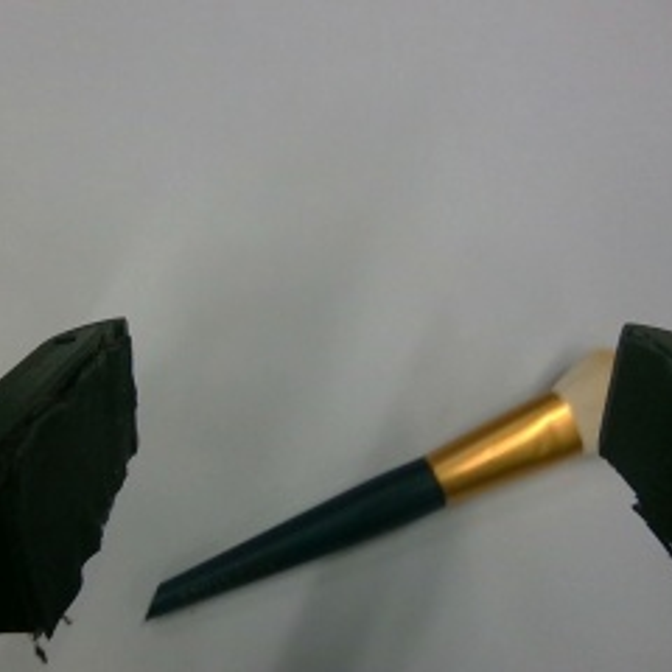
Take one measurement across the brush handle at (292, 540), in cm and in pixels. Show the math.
True size ≈ 9.4 cm
Edges: (154, 598), (435, 481)
Size in the image = √((435 − 154)² + (598 − 481)²) = 304 px
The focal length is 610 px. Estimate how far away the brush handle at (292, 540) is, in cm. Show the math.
Depth = focal length × true size / size in the image = 610 × 9.4 / 304 = 18.9 cm
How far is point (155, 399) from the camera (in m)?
0.220
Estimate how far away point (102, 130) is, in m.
0.268
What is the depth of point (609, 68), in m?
0.252
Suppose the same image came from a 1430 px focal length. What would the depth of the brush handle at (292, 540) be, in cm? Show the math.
Depth = focal length × true size / size in the image = 1430 × 9.4 / 304 = 44.2 cm
